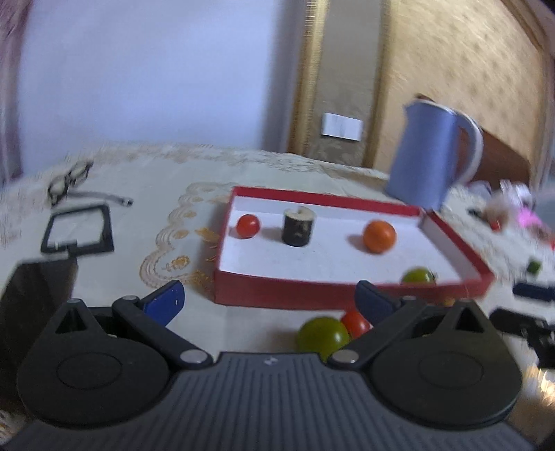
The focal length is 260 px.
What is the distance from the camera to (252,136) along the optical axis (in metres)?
1.002

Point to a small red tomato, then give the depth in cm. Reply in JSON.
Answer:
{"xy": [247, 226], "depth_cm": 28.6}

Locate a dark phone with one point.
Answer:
(35,295)

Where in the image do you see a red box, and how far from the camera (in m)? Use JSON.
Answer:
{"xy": [347, 291], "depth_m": 0.191}

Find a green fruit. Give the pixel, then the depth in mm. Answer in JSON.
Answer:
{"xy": [418, 277], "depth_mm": 213}

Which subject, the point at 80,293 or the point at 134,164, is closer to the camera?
the point at 80,293

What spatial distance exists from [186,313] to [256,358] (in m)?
0.139

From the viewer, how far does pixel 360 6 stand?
2.453 feet

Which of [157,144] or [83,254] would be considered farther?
[157,144]

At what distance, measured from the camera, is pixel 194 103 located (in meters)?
0.887

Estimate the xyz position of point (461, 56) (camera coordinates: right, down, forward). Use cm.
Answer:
(111.4, -94.6, 95.7)

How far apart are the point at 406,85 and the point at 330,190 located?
3.035 ft

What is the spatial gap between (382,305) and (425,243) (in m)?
0.302

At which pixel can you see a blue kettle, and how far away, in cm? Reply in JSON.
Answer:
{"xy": [430, 160], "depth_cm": 45.4}

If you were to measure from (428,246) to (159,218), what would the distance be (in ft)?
1.244

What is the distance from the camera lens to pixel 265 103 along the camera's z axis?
95.3 cm

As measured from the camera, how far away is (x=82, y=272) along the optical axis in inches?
7.65

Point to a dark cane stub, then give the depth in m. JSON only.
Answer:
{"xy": [298, 226], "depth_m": 0.276}

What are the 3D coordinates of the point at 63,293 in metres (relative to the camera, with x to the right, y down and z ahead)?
(-0.170, 0.061, 0.156)

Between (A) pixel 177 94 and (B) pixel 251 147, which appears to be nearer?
(A) pixel 177 94

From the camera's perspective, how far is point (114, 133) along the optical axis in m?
0.847

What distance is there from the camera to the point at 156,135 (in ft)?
2.957

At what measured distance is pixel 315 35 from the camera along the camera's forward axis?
76.6 centimetres
